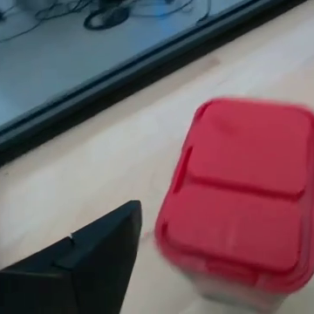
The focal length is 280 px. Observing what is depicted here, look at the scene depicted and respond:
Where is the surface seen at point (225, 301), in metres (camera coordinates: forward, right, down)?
(0.138, 0.034, 0.073)

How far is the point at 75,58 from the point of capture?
184.4 cm

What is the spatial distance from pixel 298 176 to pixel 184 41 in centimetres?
18.9

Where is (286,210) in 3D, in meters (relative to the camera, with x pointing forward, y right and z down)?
(0.078, 0.038, 0.016)

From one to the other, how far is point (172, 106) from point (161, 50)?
0.174 ft

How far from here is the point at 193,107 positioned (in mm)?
217

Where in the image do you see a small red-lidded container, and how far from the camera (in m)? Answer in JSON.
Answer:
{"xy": [241, 188], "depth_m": 0.086}

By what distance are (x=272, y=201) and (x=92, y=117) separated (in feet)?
0.61

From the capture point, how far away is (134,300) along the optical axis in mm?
152

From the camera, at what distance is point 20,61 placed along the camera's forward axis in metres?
1.98

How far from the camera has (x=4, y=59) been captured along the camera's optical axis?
80.23 inches

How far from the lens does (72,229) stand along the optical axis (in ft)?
0.61

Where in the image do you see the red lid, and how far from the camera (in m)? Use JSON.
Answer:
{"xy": [310, 201], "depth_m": 0.079}

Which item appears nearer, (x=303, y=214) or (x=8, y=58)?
(x=303, y=214)

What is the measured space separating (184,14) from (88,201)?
1.91 meters

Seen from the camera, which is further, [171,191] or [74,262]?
[171,191]

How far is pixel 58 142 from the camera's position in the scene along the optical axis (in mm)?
234

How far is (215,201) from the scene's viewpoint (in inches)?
3.36

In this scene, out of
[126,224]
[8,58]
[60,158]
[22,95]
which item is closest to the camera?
[126,224]
